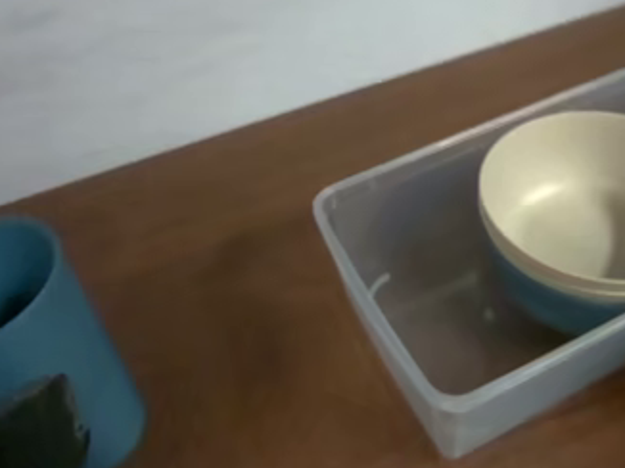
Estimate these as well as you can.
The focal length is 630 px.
is the bowl at x=608, y=211 down or up from the container at x=416, y=315 in the photo? one word answer -> Up
Which horizontal direction does the bowl at x=608, y=211 take toward the container at x=416, y=315 in this image, right or left? -> Left
